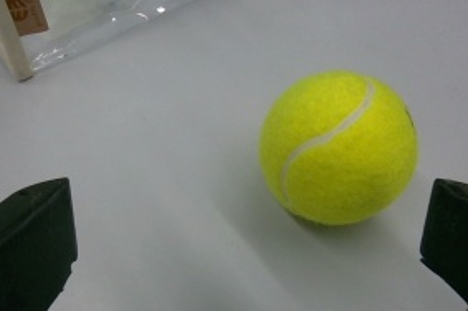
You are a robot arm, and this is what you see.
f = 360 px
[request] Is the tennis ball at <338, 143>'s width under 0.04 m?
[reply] No.
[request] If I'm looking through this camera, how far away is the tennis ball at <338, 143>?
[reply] 12.9 cm.
